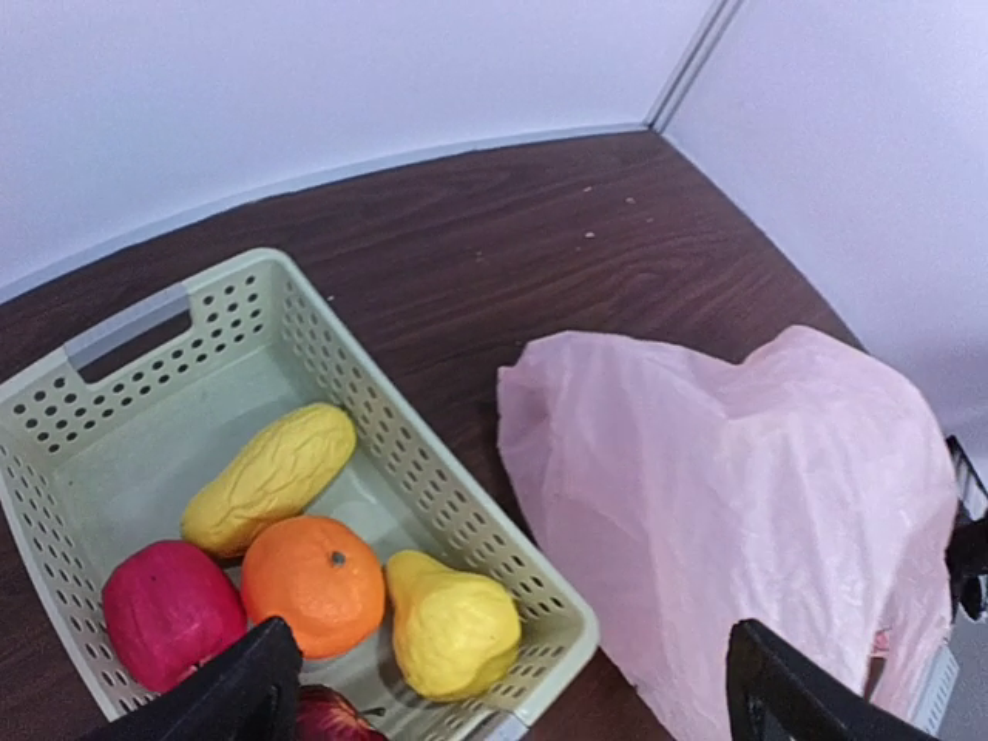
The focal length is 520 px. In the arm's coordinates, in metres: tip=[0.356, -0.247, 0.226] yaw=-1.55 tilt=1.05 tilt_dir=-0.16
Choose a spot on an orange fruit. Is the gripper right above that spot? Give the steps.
Orange fruit: at (311, 571)
Going straight down, the gripper lands at: (409, 677)
Gap right in the picture ≈ -0.052 m
Gap up in the picture ≈ 0.043 m
Picture right, in the arm's axes = (cos(yaw), sin(yaw)) = (cos(-1.55), sin(-1.55)) = (0.021, -1.000)
Picture up, in the arm's axes = (-sin(yaw), cos(yaw)) = (1.000, 0.021)
Move = gap right * picture right + gap up * picture up = -0.052 * (0.021, -1.000) + 0.043 * (1.000, 0.021) = (0.042, 0.053) m
Goal = tip + move = (0.356, -0.247) + (0.042, 0.053) = (0.398, -0.194) m
Length of the move = sqrt(0.042^2 + 0.053^2) = 0.068 m
Lined up (within 0.02 m)? 0.068 >= 0.02, so no
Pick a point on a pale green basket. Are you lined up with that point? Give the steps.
Pale green basket: at (104, 462)
Going straight down, the gripper lands at: (409, 677)
Gap right in the picture ≈ -0.207 m
Gap up in the picture ≈ 0.096 m
Picture right, in the arm's axes = (cos(yaw), sin(yaw)) = (cos(-1.55), sin(-1.55)) = (0.021, -1.000)
Picture up, in the arm's axes = (-sin(yaw), cos(yaw)) = (1.000, 0.021)
Move = gap right * picture right + gap up * picture up = -0.207 * (0.021, -1.000) + 0.096 * (1.000, 0.021) = (0.092, 0.209) m
Goal = tip + move = (0.356, -0.247) + (0.092, 0.209) = (0.448, -0.038) m
Length of the move = sqrt(0.092^2 + 0.209^2) = 0.228 m
Lined up (within 0.02 m)? 0.228 >= 0.02, so no
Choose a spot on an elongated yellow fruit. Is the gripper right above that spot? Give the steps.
Elongated yellow fruit: at (294, 459)
Going straight down, the gripper lands at: (409, 677)
Gap right in the picture ≈ -0.074 m
Gap up in the picture ≈ 0.108 m
Picture right, in the arm's axes = (cos(yaw), sin(yaw)) = (cos(-1.55), sin(-1.55)) = (0.021, -1.000)
Picture up, in the arm's axes = (-sin(yaw), cos(yaw)) = (1.000, 0.021)
Move = gap right * picture right + gap up * picture up = -0.074 * (0.021, -1.000) + 0.108 * (1.000, 0.021) = (0.106, 0.076) m
Goal = tip + move = (0.356, -0.247) + (0.106, 0.076) = (0.462, -0.171) m
Length of the move = sqrt(0.106^2 + 0.076^2) = 0.130 m
Lined up (within 0.02 m)? 0.130 >= 0.02, so no
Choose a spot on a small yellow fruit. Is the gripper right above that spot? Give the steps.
Small yellow fruit: at (457, 625)
Going straight down, the gripper lands at: (409, 677)
Gap right in the picture ≈ 0.019 m
Gap up in the picture ≈ 0.026 m
Picture right, in the arm's axes = (cos(yaw), sin(yaw)) = (cos(-1.55), sin(-1.55)) = (0.021, -1.000)
Picture up, in the arm's axes = (-sin(yaw), cos(yaw)) = (1.000, 0.021)
Move = gap right * picture right + gap up * picture up = 0.019 * (0.021, -1.000) + 0.026 * (1.000, 0.021) = (0.026, -0.018) m
Goal = tip + move = (0.356, -0.247) + (0.026, -0.018) = (0.382, -0.265) m
Length of the move = sqrt(0.026^2 + (-0.018)^2) = 0.032 m
Lined up (within 0.02 m)? 0.032 >= 0.02, so no
